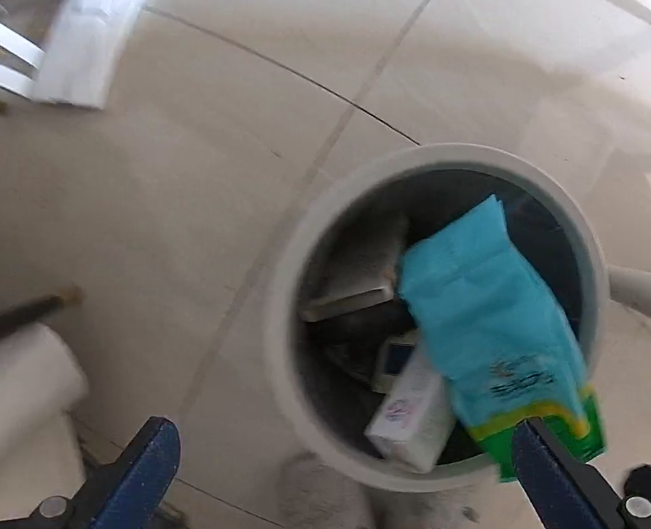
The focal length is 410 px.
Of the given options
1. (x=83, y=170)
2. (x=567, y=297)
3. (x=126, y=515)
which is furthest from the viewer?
(x=83, y=170)

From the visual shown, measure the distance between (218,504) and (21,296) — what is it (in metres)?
0.464

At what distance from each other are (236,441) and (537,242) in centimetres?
49.6

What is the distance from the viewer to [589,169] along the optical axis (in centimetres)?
56.7

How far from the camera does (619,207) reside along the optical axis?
57.7 centimetres

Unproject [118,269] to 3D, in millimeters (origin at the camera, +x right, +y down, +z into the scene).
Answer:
(-292, 2, 536)

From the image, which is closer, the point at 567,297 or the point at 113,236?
the point at 567,297

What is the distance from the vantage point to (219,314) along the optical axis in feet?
1.820

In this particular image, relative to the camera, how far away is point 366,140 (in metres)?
0.544

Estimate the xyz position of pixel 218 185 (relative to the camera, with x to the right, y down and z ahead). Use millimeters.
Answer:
(-143, -107, 536)

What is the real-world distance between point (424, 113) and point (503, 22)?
22.5 cm

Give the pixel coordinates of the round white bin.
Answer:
[286,315]

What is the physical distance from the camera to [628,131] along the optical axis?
1.854ft

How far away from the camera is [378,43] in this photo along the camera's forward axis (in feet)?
1.731

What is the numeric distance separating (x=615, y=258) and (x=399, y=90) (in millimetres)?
454

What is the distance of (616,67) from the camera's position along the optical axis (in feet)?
1.812

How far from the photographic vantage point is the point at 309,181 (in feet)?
1.784

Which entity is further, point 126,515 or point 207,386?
point 207,386
